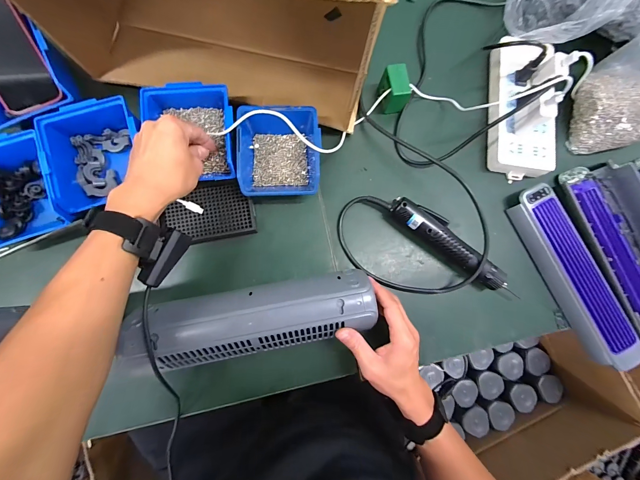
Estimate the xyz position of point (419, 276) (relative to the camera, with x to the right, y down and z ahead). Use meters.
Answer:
(0.156, 0.058, 0.440)

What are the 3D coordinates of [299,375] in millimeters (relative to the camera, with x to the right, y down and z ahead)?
(-32, 209, 428)

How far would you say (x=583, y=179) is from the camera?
47.5cm

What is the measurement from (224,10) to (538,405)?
1.26 meters

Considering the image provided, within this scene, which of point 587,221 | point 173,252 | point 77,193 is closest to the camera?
point 173,252

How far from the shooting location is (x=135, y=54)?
0.46 m

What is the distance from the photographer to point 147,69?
1.498ft

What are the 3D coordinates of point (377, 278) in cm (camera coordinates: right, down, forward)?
(8.9, 6.0, 43.1)

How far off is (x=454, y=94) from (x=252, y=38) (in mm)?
384

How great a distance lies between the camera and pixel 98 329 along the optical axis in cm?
25.5

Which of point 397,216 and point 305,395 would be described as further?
point 305,395

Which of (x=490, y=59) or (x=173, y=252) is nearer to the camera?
(x=173, y=252)

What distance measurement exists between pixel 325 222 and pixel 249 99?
0.729ft

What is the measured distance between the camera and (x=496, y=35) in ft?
1.64

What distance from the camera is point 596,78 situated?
469mm

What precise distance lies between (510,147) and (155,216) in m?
0.52

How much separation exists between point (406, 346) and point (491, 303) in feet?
0.63

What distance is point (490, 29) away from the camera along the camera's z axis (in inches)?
19.90

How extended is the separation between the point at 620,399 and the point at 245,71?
116.5cm

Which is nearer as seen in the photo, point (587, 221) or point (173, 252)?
point (173, 252)

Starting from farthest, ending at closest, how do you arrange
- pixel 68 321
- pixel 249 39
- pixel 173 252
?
pixel 249 39, pixel 173 252, pixel 68 321

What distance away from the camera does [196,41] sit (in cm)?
49.9

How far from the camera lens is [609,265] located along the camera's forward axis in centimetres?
44.0
